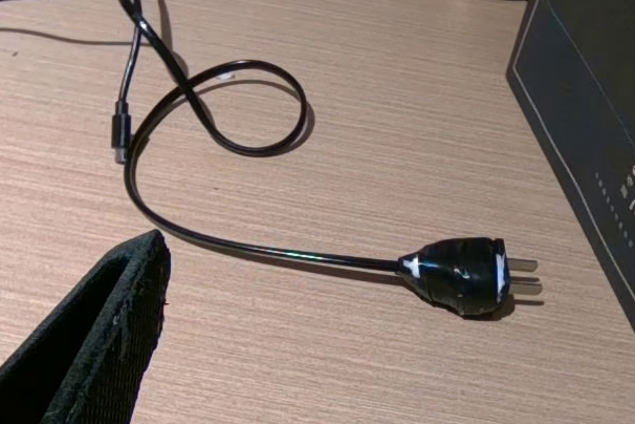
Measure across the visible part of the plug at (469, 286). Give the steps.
True span ≈ 3.2 cm
Endpoints: (466, 239), (471, 316)
Span in pixels = √((471 - 466)² + (316 - 239)²) = 77 px
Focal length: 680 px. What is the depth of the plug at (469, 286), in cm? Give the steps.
Depth = focal length · true span / span in pixels = 680 · 3.2 / 77 = 28.3 cm
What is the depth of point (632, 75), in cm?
28.1
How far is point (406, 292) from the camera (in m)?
0.29
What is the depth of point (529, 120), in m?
0.37
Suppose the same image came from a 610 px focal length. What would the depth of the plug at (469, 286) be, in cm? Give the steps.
Depth = focal length · true span / span in pixels = 610 · 3.2 / 77 = 25.4 cm
